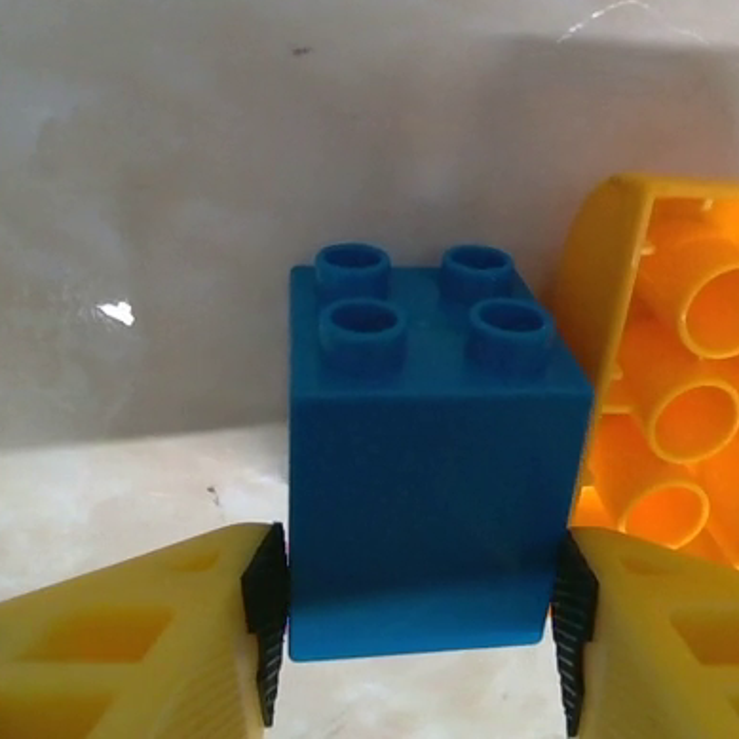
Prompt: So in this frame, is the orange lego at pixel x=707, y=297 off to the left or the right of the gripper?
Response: right

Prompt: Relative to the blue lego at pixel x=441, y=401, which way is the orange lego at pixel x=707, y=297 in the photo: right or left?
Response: right

